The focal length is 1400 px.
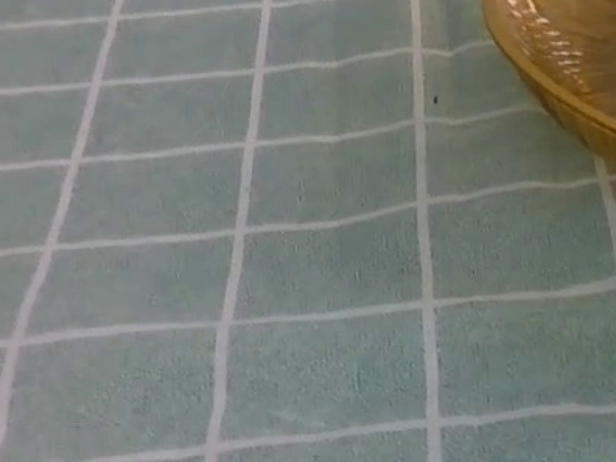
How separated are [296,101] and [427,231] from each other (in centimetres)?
7.6

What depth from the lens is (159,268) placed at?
35.9cm

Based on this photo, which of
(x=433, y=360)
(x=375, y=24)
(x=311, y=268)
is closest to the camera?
(x=433, y=360)

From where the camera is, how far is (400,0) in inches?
17.65

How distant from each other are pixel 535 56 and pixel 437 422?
12.1cm

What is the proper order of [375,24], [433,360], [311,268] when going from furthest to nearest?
[375,24] → [311,268] → [433,360]

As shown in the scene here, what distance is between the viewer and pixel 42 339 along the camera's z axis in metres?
0.344

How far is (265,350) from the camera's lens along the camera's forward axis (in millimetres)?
327

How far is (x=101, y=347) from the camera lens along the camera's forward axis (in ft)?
1.105

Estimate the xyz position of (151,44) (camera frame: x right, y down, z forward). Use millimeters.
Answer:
(-46, -56, 448)

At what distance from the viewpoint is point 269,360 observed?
32.3cm

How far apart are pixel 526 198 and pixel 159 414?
10.6 centimetres

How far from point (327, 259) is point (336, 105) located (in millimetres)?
71

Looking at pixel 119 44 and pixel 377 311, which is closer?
pixel 377 311

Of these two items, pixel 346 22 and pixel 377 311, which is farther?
pixel 346 22

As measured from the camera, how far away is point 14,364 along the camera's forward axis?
0.338m

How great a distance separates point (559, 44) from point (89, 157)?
132mm

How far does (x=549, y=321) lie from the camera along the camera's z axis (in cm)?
31.7

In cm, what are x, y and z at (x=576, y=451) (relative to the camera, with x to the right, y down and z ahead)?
(5.4, 4.5, 28.3)

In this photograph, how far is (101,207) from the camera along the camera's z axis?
1.259 feet

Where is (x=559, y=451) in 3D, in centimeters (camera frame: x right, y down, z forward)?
(5.1, 4.5, 28.4)

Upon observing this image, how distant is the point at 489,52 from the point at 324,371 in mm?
138
